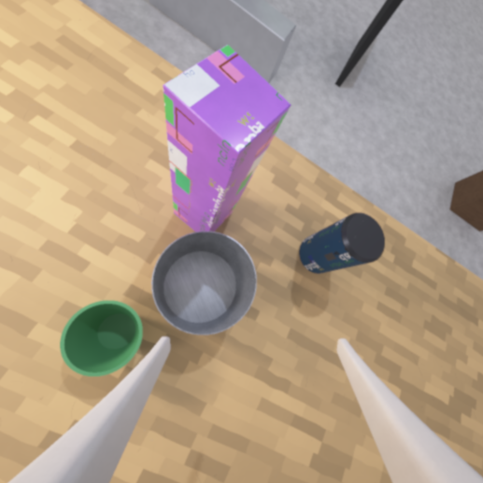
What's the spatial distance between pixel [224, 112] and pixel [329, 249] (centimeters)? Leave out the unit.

22.1

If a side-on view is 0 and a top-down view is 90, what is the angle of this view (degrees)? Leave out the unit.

70

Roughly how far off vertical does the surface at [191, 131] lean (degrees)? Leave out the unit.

0

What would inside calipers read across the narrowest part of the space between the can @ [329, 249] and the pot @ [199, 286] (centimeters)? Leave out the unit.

11.0

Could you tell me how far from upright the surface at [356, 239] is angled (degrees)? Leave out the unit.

90

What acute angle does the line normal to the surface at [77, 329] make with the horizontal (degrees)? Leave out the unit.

11

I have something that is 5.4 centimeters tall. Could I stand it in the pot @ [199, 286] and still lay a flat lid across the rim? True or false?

True.

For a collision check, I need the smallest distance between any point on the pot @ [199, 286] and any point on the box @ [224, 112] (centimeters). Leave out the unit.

1.3

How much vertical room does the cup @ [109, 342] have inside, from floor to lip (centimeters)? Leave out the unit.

5.6

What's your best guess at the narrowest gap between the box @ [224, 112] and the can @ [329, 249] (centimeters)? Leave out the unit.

12.6

